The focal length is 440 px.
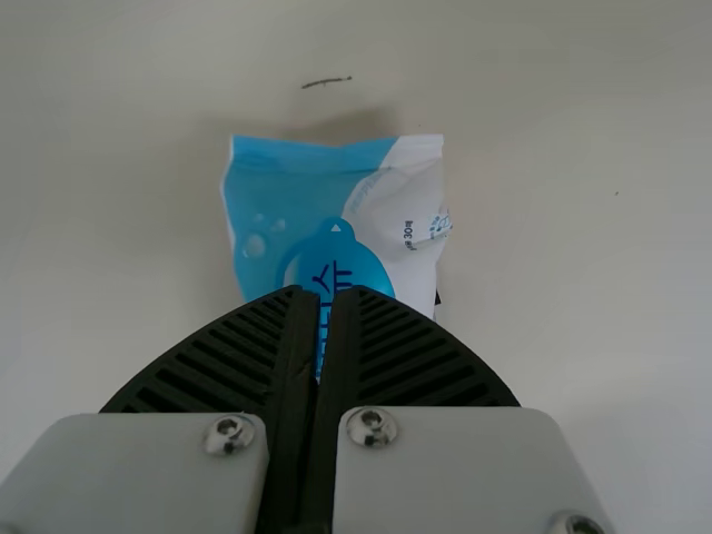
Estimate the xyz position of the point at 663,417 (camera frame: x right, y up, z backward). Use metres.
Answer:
(0.152, -0.078, -0.212)

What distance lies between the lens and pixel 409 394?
0.08m

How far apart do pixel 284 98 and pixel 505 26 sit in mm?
104

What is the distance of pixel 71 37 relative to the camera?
0.19 m

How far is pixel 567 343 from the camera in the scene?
0.682 feet

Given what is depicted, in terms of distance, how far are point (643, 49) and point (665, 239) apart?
87mm

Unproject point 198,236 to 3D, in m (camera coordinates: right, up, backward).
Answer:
(-0.074, 0.011, -0.202)

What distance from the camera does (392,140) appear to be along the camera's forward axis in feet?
0.52

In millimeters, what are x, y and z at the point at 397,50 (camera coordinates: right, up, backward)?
(19, 94, -194)

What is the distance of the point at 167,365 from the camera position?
88mm

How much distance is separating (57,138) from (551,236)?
0.766 feet

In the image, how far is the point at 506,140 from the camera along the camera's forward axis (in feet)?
0.65

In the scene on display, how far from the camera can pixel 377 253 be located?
0.15 meters

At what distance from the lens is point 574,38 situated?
0.633ft

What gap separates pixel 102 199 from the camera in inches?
7.90

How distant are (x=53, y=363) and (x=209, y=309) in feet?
0.27

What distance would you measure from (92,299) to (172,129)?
3.53 inches

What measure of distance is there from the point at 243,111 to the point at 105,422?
0.16m
